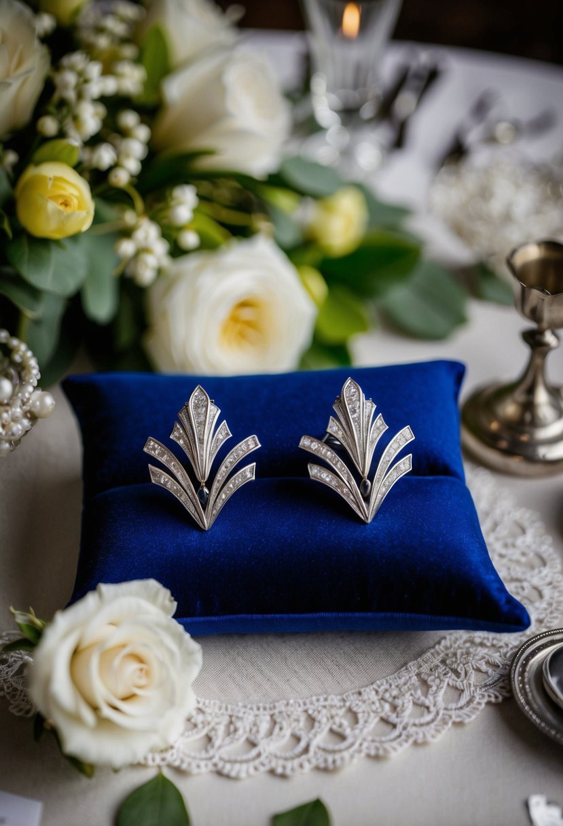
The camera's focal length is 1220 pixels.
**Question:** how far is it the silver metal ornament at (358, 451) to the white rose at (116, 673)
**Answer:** 93 mm

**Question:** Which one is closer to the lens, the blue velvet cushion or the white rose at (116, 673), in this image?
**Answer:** the white rose

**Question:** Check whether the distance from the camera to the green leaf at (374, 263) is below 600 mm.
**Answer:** yes

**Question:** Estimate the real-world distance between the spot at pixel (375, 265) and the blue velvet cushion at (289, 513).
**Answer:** 141 mm

